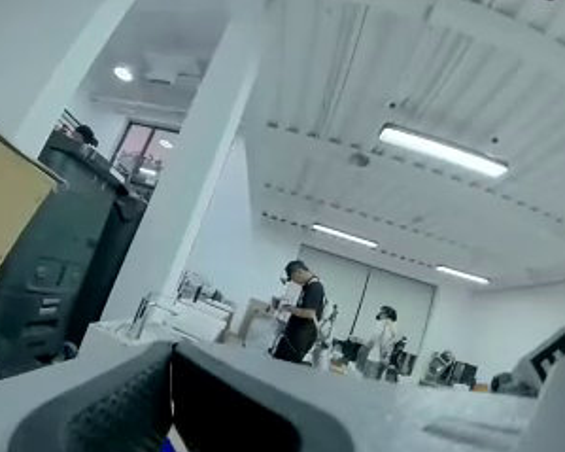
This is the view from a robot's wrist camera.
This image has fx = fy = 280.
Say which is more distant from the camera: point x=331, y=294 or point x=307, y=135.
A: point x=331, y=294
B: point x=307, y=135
A
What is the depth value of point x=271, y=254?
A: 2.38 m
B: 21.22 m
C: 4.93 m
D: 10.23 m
C
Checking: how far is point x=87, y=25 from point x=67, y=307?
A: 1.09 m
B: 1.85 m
A
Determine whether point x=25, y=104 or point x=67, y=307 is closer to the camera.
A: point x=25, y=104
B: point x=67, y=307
A
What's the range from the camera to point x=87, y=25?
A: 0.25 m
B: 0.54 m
B
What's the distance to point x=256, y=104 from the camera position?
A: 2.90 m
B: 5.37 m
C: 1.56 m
A
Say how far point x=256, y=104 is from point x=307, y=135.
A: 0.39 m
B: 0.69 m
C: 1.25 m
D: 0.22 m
B
